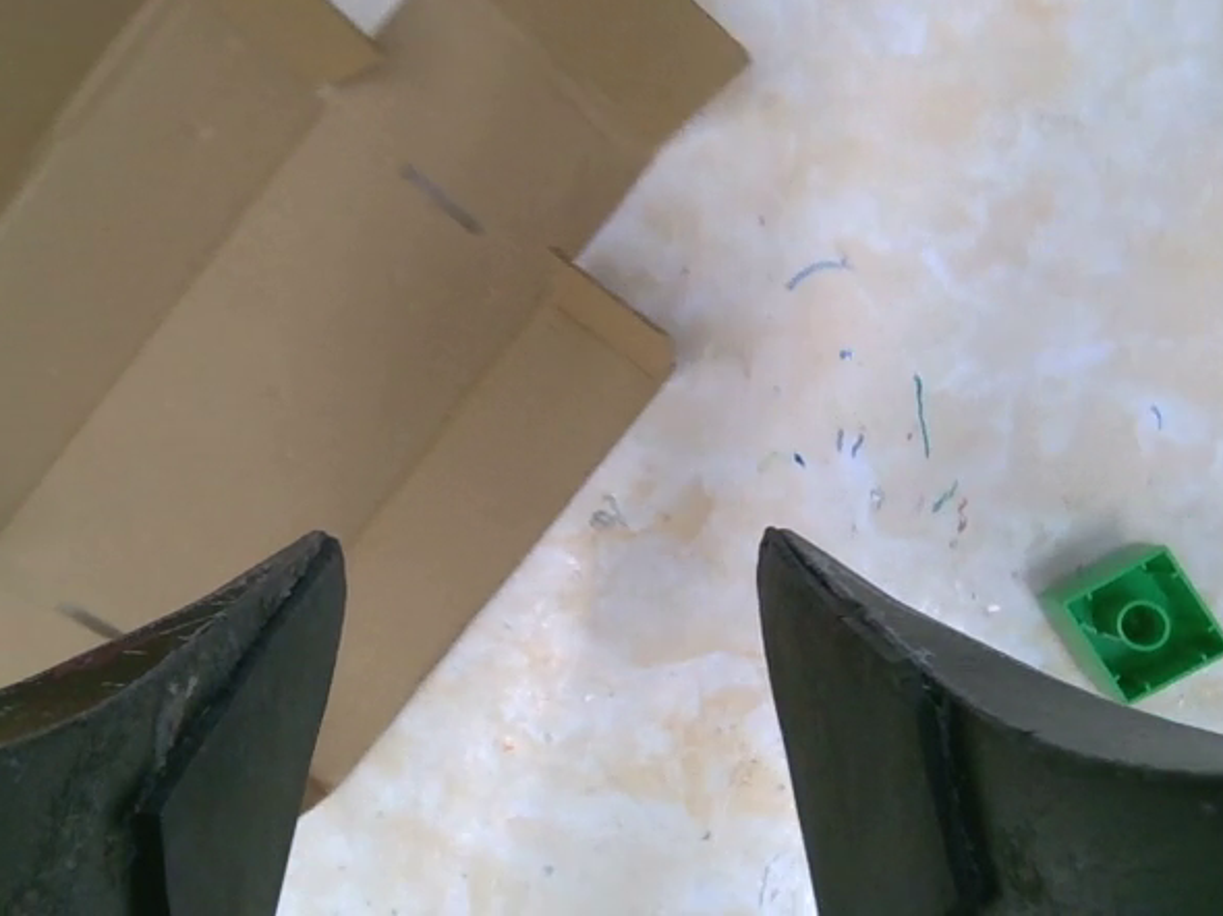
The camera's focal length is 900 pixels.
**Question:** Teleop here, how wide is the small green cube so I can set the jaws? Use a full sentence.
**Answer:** The breadth of the small green cube is about 0.035 meters.

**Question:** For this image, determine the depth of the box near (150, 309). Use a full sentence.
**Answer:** The distance between the lens and the box near (150, 309) is 0.272 meters.

